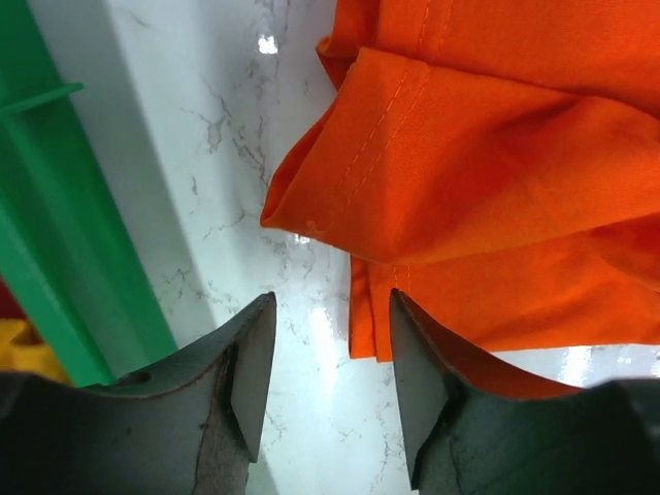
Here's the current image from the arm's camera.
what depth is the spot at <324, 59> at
Approximately 4.8 in.
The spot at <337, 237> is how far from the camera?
4.7 in from the camera.
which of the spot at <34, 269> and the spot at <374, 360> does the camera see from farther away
It would be the spot at <374, 360>.
